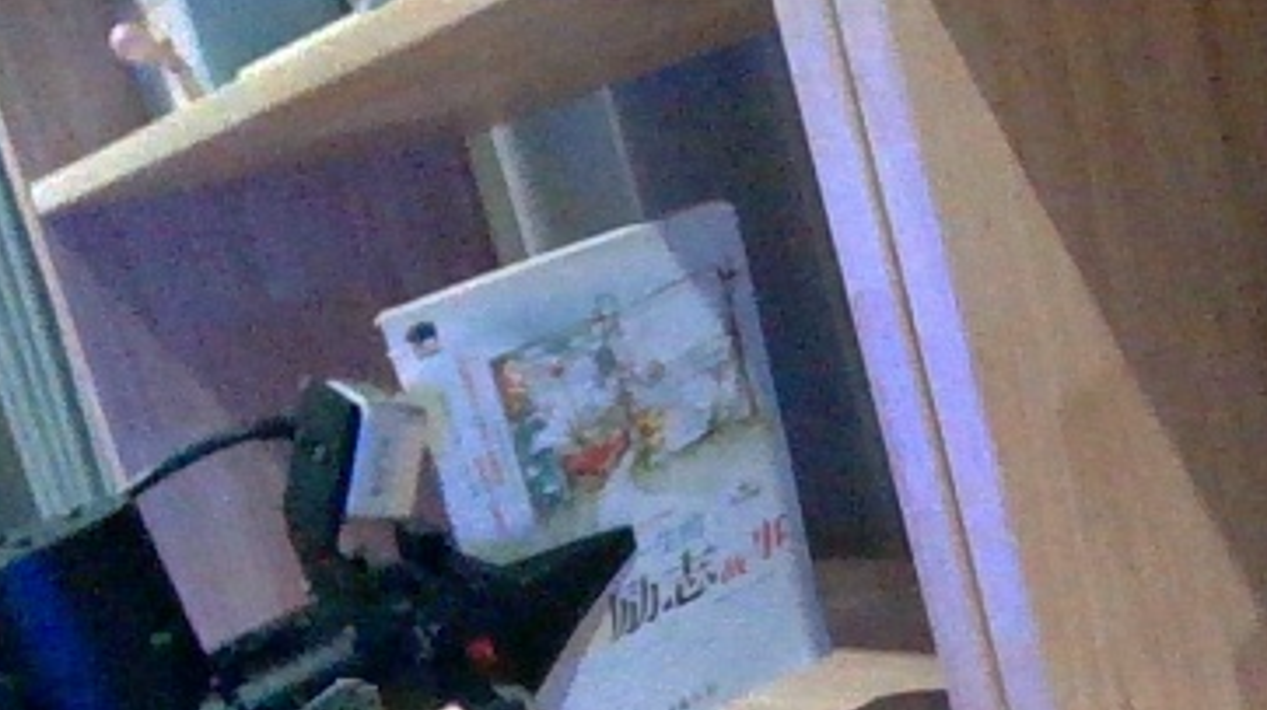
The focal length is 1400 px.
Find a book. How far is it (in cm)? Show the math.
Position in the image: (617, 494)
Opposite edges: (550, 254), (715, 707)
Span in the image = √((715 - 550)² + (707 - 254)²) = 482 px
Actual span ≈ 18.1 cm
Distance from the camera = focal length · actual span / span in the image = 1400 · 18.1 / 482 = 52.6 cm
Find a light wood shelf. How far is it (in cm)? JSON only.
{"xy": [1041, 617], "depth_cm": 40.7}
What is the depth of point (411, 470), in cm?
43.6
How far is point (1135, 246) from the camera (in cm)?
46.1
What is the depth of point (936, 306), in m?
0.390
